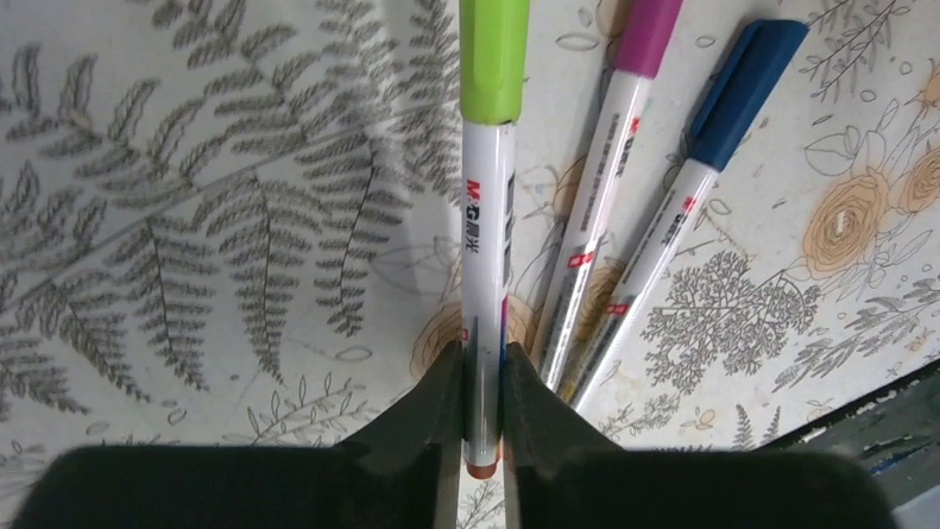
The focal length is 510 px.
1. How big is the gap between the gripper tips and the magenta-capped pen at <635, 76>? Use meters.
0.084 meters
2. In a straight line, how far is the blue-capped pen at <771, 38> from the fingertips? Use meters.
0.114 meters
3. What lateral offset separates the white pen at <484, 251> from the gripper's fingertips? Use meters.
right 0.001 meters
4. Under 0.2 meters from my fingertips to the light green pen cap?
yep
